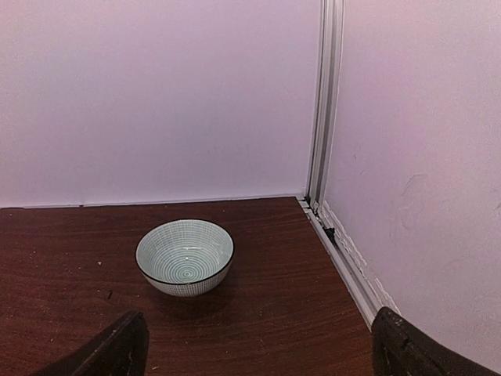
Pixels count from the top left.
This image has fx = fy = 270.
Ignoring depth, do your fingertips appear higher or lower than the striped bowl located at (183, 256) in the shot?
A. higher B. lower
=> B
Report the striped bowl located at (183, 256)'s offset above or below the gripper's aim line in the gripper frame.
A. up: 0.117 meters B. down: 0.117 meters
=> B
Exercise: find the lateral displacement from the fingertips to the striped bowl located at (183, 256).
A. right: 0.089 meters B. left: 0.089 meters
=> B
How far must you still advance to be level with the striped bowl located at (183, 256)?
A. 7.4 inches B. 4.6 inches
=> A
